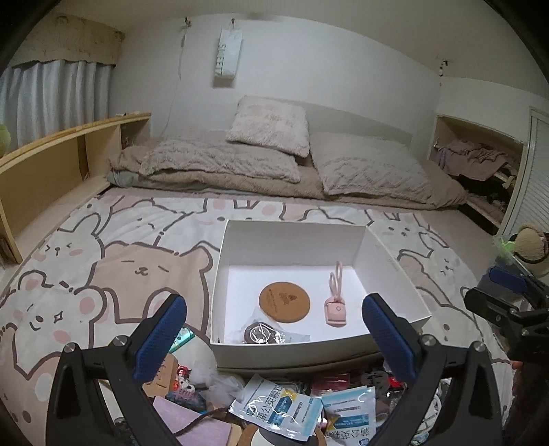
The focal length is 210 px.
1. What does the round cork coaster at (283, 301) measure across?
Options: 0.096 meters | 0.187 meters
0.096 meters
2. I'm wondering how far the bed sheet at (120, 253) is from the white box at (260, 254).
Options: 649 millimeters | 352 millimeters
352 millimeters
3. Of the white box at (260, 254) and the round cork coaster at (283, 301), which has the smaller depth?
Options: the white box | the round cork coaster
the round cork coaster
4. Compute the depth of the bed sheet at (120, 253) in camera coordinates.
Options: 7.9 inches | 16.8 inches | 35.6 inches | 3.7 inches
16.8 inches
